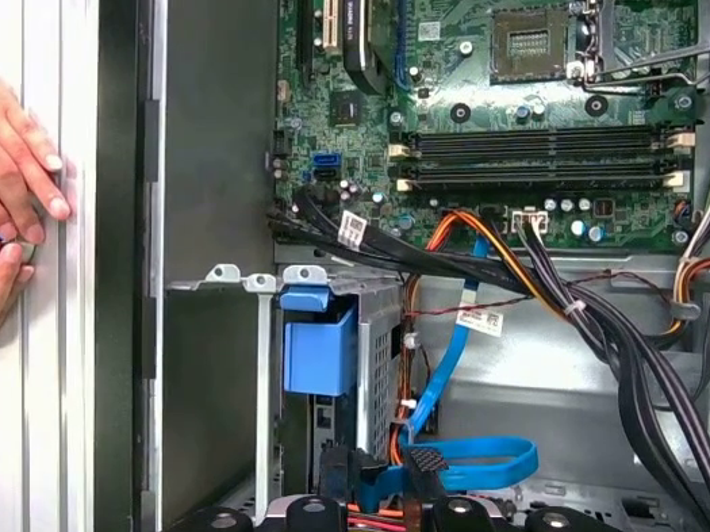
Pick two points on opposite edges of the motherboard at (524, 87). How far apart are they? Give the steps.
Real size: about 24.6 cm
Endpoints: (279, 79), (698, 93)
Size in the image = sqrt((698 - 279)^2 + (93 - 79)^2) = 419 px
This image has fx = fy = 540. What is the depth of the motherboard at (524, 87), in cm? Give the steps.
Depth = focal length * real size / size in the image = 540 * 24.6 / 419 = 31.7 cm
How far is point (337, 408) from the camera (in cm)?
20.4
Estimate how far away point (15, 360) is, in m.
0.450
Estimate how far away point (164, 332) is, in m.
0.211
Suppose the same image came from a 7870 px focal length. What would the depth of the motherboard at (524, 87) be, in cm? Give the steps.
Depth = focal length * real size / size in the image = 7870 * 24.6 / 419 = 462.1 cm
